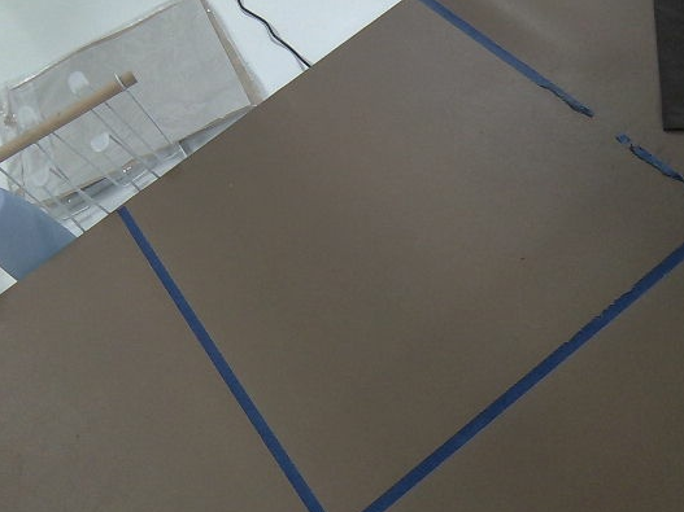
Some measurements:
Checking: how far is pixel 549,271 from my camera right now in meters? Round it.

0.50

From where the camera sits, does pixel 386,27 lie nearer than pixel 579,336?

no

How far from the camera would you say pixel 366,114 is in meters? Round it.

0.62

